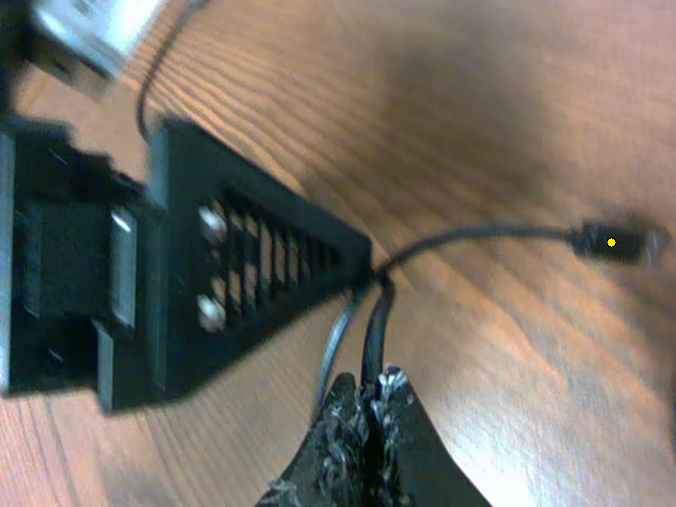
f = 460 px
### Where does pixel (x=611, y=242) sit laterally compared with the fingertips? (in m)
0.107 right

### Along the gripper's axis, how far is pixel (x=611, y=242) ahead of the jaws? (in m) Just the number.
0.106

